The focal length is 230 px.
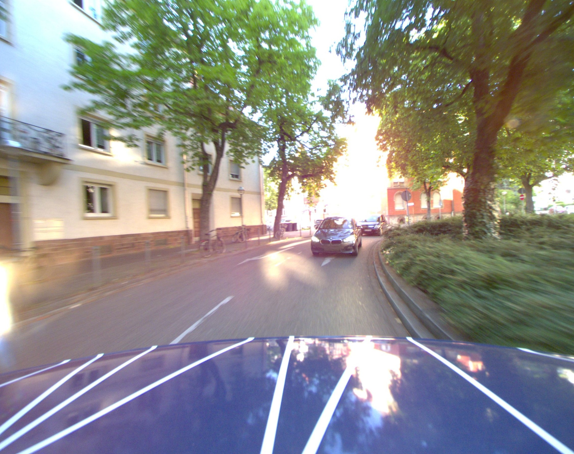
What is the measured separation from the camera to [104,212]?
36.8 ft

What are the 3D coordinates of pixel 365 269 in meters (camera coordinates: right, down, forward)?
(2.48, 1.33, 7.14)

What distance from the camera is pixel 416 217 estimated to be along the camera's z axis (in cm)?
3371

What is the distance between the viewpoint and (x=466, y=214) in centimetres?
654

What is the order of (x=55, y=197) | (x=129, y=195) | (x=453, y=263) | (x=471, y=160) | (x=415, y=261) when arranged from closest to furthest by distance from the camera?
(x=453, y=263), (x=415, y=261), (x=471, y=160), (x=55, y=197), (x=129, y=195)

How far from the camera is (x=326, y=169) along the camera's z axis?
18.8 meters

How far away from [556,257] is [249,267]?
780 centimetres

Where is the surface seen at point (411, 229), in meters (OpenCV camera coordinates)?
(6.12, 0.10, 11.06)

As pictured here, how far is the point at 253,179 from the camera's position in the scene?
2065 centimetres

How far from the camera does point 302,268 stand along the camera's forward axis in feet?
25.2

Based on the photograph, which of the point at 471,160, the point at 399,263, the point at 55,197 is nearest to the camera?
the point at 399,263

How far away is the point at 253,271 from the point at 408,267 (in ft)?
15.4

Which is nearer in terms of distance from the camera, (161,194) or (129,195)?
(129,195)

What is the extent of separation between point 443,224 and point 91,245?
1541 centimetres

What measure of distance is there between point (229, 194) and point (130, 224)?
7735mm

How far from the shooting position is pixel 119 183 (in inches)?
446

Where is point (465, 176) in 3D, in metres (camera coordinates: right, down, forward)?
(7.25, -2.07, 9.06)

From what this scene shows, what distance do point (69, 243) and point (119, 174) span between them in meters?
3.82

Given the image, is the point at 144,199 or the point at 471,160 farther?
the point at 144,199

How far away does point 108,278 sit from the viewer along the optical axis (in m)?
7.32

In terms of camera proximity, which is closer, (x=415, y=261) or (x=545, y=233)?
(x=415, y=261)

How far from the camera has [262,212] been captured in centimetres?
2136

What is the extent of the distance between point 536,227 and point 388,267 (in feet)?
20.5
